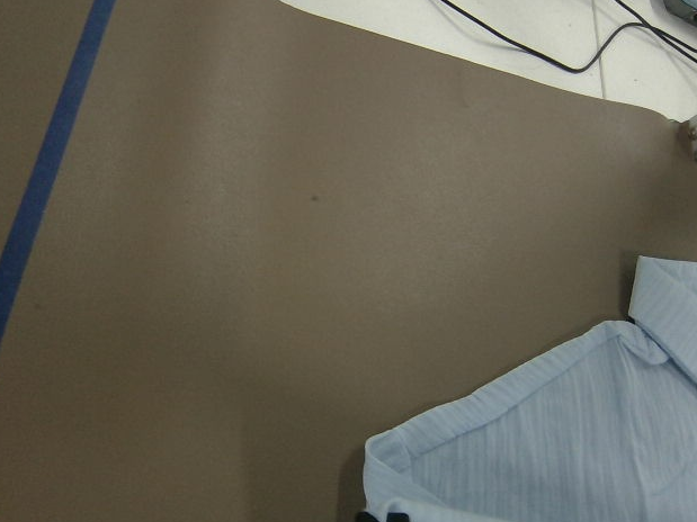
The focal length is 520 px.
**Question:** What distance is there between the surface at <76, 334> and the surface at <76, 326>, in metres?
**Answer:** 0.003 m.

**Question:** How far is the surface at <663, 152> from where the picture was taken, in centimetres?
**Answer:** 34.5 cm.

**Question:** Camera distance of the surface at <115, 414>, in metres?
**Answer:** 0.204 m.

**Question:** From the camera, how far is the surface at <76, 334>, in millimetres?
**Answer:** 209 mm.

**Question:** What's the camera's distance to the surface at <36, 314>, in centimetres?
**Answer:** 20.8 cm.

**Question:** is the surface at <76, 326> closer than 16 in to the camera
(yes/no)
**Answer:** Yes.

